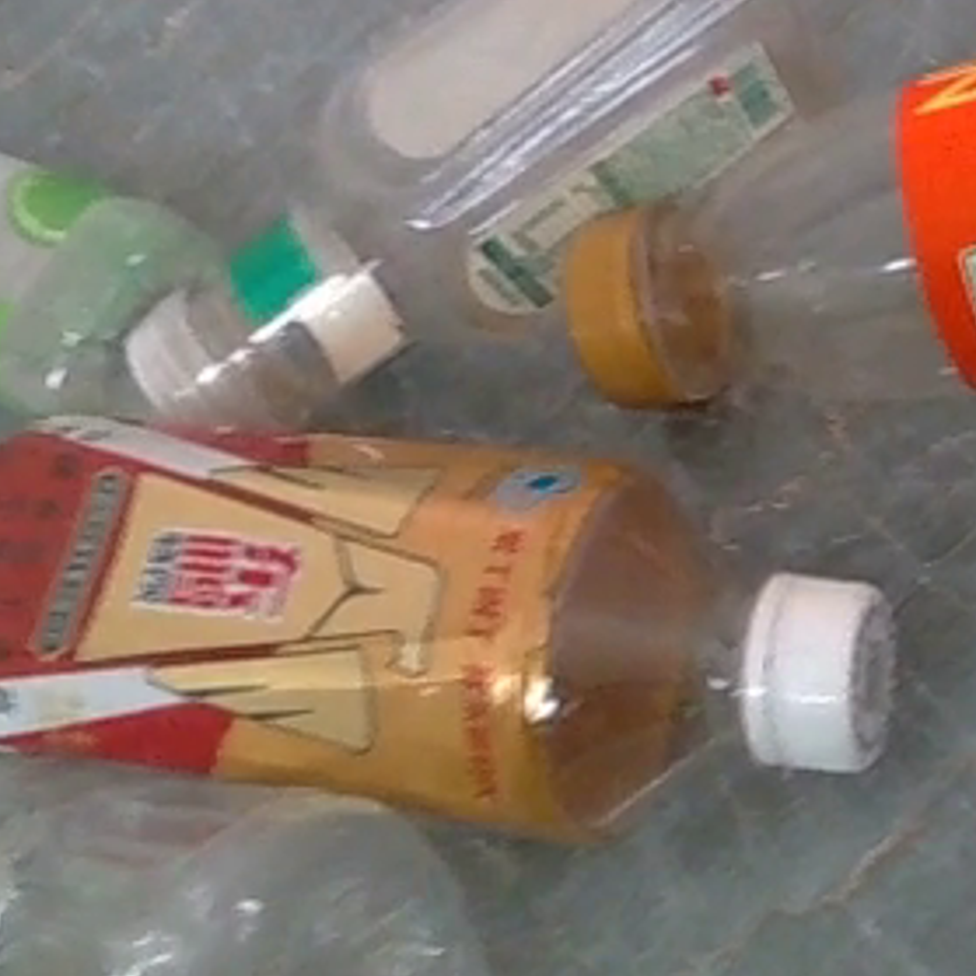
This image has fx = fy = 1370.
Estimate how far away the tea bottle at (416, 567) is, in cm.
23.3
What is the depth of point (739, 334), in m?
0.259
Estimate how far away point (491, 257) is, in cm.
28.1
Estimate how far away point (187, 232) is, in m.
0.312
